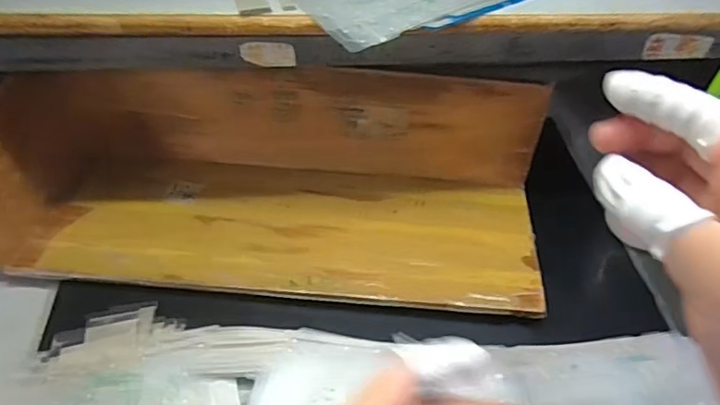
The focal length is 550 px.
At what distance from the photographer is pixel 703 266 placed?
174 mm

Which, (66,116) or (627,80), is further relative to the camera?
(66,116)

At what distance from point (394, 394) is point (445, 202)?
1.008 feet

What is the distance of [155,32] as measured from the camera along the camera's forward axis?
0.36 meters

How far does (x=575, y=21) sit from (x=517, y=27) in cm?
4.0

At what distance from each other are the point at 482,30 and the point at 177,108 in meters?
0.29

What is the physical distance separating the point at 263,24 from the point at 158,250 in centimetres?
21.6

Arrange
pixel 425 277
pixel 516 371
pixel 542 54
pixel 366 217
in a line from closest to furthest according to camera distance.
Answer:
pixel 516 371
pixel 542 54
pixel 425 277
pixel 366 217

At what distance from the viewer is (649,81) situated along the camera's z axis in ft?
0.72

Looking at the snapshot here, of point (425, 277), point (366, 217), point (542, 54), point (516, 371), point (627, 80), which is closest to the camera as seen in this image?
point (627, 80)

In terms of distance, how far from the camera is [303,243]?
1.532ft

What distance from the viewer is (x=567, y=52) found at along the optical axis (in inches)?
15.32

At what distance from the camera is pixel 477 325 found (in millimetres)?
414

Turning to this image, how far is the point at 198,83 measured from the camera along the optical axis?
498 millimetres

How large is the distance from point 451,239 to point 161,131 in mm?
289

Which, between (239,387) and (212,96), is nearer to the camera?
(239,387)

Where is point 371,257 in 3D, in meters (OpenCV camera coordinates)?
(0.010, 0.046, 0.454)

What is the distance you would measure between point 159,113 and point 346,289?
0.798 feet

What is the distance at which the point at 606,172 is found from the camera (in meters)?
0.20

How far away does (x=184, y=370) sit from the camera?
346 millimetres

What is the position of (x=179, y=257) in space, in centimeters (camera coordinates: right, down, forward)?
(-14.9, 4.6, 46.2)

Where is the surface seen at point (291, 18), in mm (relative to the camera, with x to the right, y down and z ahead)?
(-44, -119, 359)
